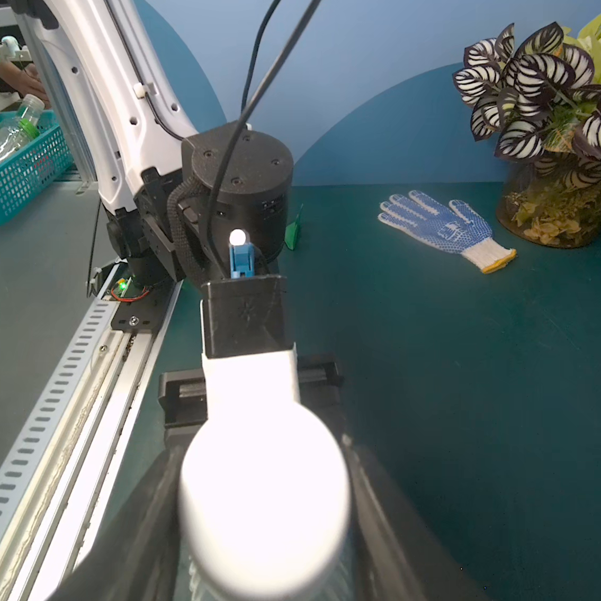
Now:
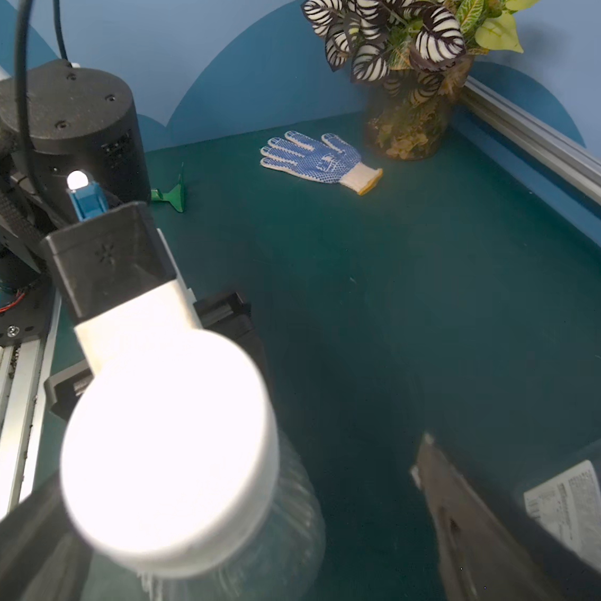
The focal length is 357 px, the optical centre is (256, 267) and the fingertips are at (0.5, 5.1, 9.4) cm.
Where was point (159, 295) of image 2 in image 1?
[275, 359]
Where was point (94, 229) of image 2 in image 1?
[242, 287]
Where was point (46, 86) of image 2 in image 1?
[227, 144]
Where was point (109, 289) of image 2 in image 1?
[239, 339]
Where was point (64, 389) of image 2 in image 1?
[173, 388]
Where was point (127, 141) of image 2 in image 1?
[281, 200]
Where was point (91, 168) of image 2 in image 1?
[247, 217]
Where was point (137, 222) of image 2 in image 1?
[276, 292]
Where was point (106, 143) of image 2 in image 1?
[265, 200]
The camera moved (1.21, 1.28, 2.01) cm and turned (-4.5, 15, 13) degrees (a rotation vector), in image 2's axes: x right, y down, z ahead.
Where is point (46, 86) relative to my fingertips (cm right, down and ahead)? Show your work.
Same point in image 1: (227, 144)
Lens distortion: small
With the camera's turn undone = (227, 144) rotated by (4.5, -15, -13) degrees = (93, 124)
Shift in x = 93 - 46 = 47 px
Pixels from centre = 93 - 256 = -163 px
Depth = (focal length · move right - pixels from centre · move ahead) / shift = (357 · 1.21 - (-163) · 2.01) / 47 = (431.97 - (-327.63)) / 47 = 759.6 / 47 = 16.2 cm
Right of the camera ≈ -9.6 cm
Down from the camera ≈ -7.7 cm
Offset = (right, down, depth) - fingertips = (-9.6, -7.7, 16.2) - (0.5, 5.1, 9.4) = (-10.1, -12.8, 6.8) cm
Between the fingers? no
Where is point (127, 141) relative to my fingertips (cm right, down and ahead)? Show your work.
Same point in image 1: (281, 200)
Lens distortion: small, but non-square pixels can throw off triangulation
Depth ≈ 16.4 cm
Right of the camera ≈ -5.9 cm
Down from the camera ≈ -5.4 cm
Offset = (right, down, depth) - fingertips = (-5.9, -5.4, 16.4) - (0.5, 5.1, 9.4) = (-6.4, -10.5, 7.0) cm
Between the fingers? no
